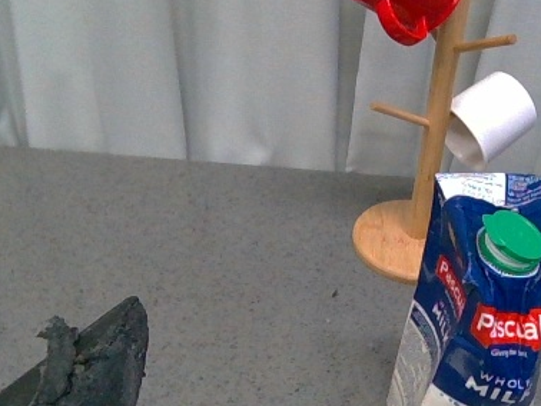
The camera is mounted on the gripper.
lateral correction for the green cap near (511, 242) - right
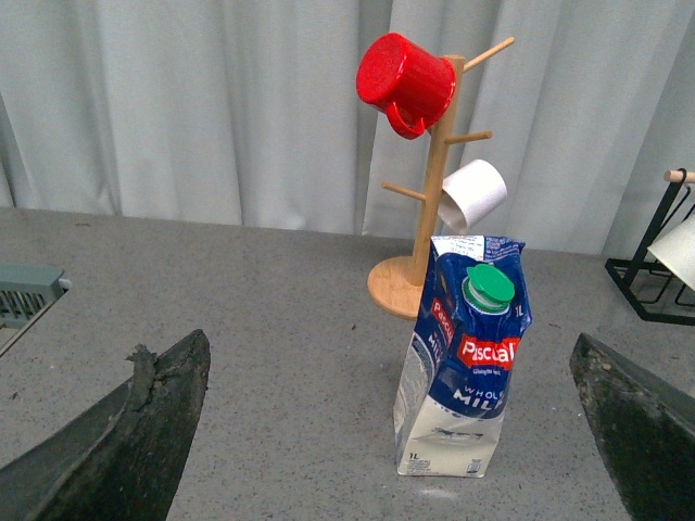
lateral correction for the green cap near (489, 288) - right
